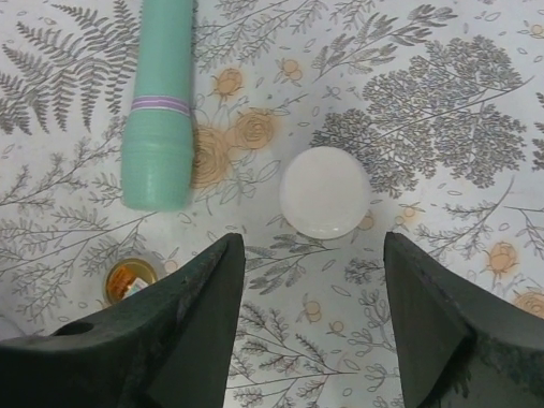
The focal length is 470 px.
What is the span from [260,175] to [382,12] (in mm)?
145

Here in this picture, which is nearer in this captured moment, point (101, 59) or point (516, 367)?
point (516, 367)

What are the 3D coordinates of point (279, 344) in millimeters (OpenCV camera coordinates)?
(6, 91, 307)

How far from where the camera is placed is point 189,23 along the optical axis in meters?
0.315

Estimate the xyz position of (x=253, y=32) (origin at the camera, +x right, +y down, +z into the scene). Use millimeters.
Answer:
(-12, -123, 330)

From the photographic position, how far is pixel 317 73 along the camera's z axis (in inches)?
12.65

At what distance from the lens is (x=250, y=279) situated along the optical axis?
31.4 centimetres

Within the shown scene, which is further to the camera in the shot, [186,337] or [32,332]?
[32,332]

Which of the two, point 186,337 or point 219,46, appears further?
point 219,46

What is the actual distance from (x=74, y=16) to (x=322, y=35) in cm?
18.4

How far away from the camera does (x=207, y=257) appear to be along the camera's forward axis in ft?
0.399

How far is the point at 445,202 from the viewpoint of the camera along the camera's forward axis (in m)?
0.301

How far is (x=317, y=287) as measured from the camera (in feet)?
1.009

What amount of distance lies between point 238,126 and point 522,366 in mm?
290

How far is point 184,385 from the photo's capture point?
89mm

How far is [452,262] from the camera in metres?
0.297

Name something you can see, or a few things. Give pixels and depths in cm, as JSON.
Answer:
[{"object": "mint-green organizer strip", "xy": [162, 75], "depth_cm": 29.8}, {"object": "white round cap", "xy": [323, 191], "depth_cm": 22.5}]

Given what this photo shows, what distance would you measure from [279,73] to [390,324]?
0.612 feet
